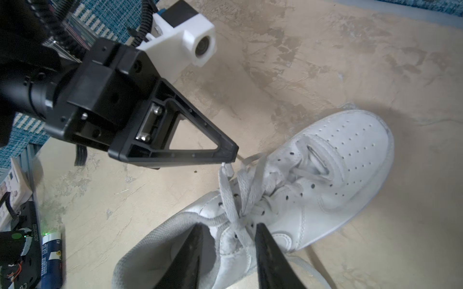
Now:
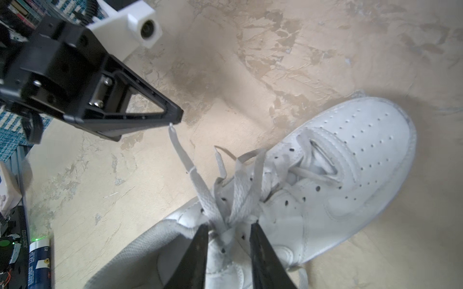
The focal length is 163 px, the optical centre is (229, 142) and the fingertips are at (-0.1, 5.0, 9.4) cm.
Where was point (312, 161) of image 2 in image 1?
[308, 163]
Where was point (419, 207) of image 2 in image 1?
[396, 203]
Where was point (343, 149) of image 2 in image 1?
[334, 153]
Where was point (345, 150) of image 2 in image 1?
[335, 154]
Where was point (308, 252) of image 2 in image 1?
[304, 240]
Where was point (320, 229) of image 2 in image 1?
[314, 220]
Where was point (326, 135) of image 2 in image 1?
[320, 142]
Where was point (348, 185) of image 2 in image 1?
[337, 183]
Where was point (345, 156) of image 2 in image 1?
[335, 159]
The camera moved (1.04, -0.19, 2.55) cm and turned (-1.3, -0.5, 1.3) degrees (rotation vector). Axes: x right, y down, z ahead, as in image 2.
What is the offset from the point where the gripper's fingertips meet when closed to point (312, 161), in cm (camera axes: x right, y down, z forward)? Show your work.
Same point in image 1: (308, 163)
Lens distortion: small
Without the rotation = (308, 163) rotated by (1.3, 0.5, -1.3) degrees = (310, 158)
Shift in y = 158 - 161 = -3 px, too small to triangulate
Depth by eye ≈ 12.5 cm
Right of the camera = (x - centre x) * depth / focal length = (312 - 229) * 12.5 / 163 = 6.4 cm
Down from the camera = (y - centre y) * depth / focal length = (161 - 142) * 12.5 / 163 = 1.5 cm
From the fingertips = (right, down, depth) - fingertips = (6.4, 1.5, 12.5) - (-0.1, 5.0, 9.4) = (6.5, -3.5, 3.1) cm
Between the fingers? no
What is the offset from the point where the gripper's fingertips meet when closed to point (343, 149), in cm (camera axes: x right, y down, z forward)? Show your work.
Same point in image 1: (334, 153)
Lens distortion: small
Without the rotation = (334, 153) rotated by (1.3, 0.5, -1.3) degrees = (336, 147)
Shift in x = 336 - 343 = -7 px, too small to triangulate
Depth by eye ≈ 12.1 cm
Right of the camera = (x - centre x) * depth / focal length = (343 - 229) * 12.1 / 163 = 8.5 cm
Down from the camera = (y - centre y) * depth / focal length = (149 - 142) * 12.1 / 163 = 0.5 cm
From the fingertips = (right, down, depth) - fingertips = (8.5, 0.5, 12.1) - (-0.1, 5.0, 9.4) = (8.6, -4.5, 2.7) cm
Between the fingers? no
